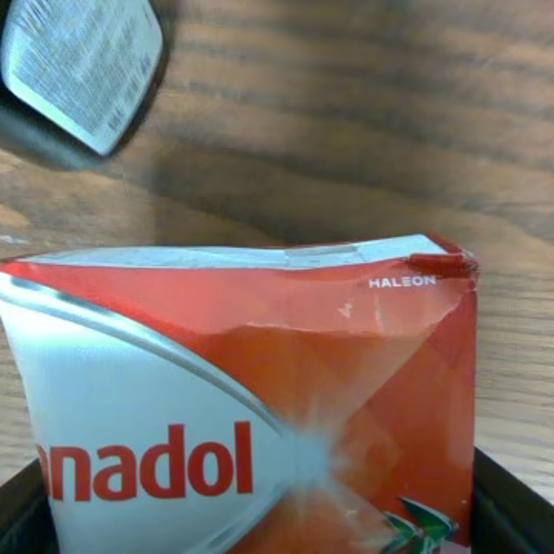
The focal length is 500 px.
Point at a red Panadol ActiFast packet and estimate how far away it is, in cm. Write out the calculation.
Position in the image: (248, 376)
Opposite edges: (26, 394), (473, 394)
Span in the image = 473 − 26 = 447 px
Actual span ≈ 6.0 cm
Distance from the camera = focal length × actual span ÷ span in the image = 500 × 6.0 ÷ 447 = 6.7 cm
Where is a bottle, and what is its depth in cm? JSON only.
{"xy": [36, 71], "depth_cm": 8.6}
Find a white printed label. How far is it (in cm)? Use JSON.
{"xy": [80, 51], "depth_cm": 9.4}
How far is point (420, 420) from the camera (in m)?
0.066
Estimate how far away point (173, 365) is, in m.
0.063
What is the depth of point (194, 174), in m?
0.138
